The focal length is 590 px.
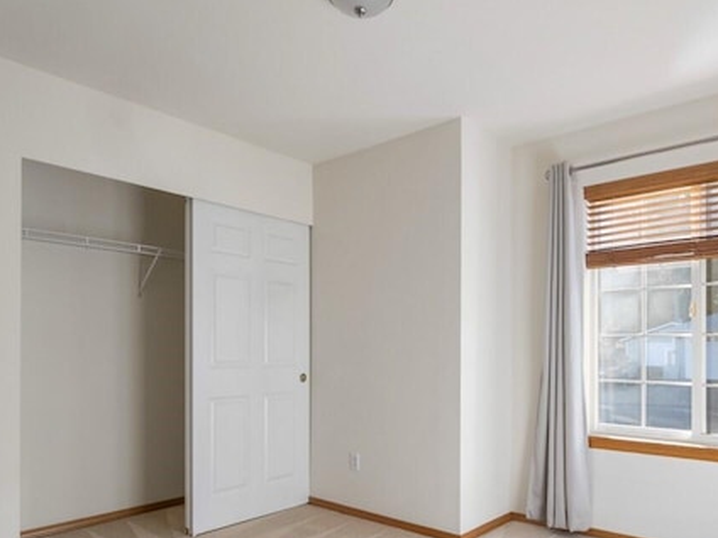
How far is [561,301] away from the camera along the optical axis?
3.45 m

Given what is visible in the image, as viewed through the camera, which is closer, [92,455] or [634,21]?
[634,21]

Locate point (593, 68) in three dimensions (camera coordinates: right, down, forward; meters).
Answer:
(1.12, -0.95, 2.86)

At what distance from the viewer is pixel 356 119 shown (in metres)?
3.55

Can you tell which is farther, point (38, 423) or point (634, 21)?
point (38, 423)

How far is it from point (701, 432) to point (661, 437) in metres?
0.22

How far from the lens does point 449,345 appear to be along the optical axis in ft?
11.2

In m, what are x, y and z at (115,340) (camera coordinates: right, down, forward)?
(-1.60, 0.49, 4.03)

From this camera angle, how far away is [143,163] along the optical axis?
342 centimetres

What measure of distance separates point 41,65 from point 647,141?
3.13m

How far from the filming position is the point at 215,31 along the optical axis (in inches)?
104

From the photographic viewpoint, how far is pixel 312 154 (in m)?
4.17

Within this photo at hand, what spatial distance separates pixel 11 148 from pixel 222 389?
67.1 inches

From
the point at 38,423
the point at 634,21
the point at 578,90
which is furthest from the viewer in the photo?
the point at 38,423

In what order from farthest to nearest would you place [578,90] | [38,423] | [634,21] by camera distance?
[38,423], [578,90], [634,21]

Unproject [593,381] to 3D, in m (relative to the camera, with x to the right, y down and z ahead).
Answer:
(1.44, 0.69, 3.52)

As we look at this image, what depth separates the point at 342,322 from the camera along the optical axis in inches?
160

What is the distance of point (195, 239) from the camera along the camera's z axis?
367cm

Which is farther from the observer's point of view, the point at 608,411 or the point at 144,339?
the point at 144,339

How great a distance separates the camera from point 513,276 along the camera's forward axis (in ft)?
12.6

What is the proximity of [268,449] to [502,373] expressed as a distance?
5.33 ft

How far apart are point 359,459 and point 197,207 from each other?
189 cm

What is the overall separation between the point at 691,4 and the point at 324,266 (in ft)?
8.69
